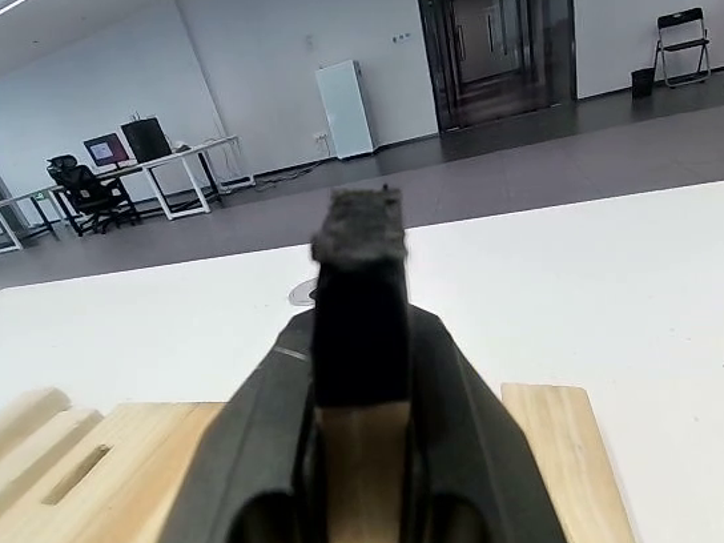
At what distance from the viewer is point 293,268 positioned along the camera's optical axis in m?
0.461

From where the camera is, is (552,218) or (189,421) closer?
(189,421)

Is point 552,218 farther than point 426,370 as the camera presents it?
Yes

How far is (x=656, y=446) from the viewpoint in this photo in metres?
0.161

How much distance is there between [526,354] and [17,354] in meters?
0.515

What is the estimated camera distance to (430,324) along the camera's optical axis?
0.078 m

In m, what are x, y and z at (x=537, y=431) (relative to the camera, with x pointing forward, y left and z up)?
(0.160, -0.071, -0.065)

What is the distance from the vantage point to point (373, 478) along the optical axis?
64 millimetres

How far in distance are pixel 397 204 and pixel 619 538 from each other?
128 mm

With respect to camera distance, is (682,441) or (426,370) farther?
(682,441)

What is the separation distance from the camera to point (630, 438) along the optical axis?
167mm

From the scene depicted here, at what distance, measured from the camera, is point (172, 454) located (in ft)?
0.645

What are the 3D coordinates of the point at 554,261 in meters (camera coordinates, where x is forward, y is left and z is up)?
(0.320, -0.154, 0.008)

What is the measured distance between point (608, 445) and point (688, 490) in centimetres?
3.0

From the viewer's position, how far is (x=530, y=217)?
0.417m

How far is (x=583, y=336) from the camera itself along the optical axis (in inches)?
9.24

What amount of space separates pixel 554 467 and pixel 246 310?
11.94 inches
